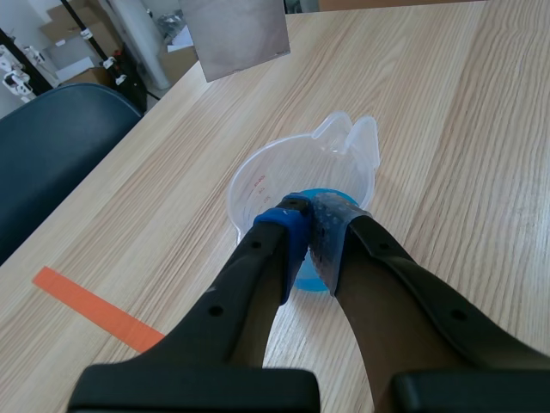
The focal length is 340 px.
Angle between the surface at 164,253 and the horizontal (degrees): 0°
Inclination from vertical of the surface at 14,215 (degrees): 19°
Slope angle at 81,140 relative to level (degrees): 61°
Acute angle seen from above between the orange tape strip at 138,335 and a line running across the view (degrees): 28°
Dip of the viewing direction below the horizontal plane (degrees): 48°
